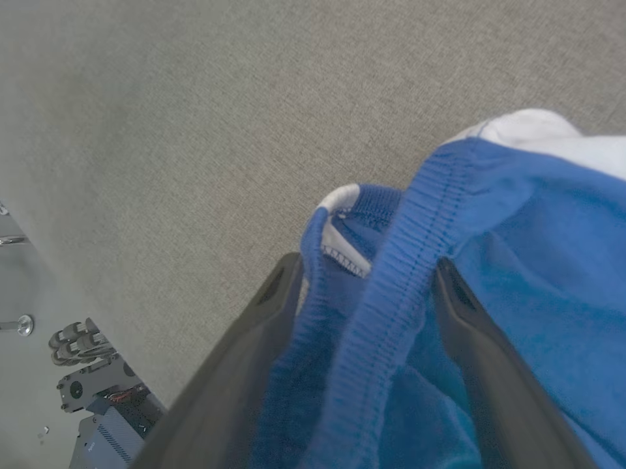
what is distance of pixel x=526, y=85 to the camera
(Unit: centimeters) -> 14.1 cm
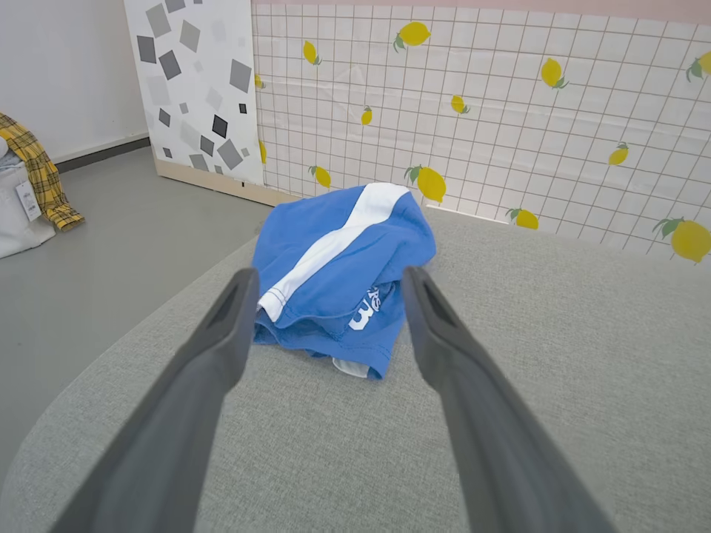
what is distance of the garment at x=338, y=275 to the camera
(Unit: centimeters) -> 29.2 cm
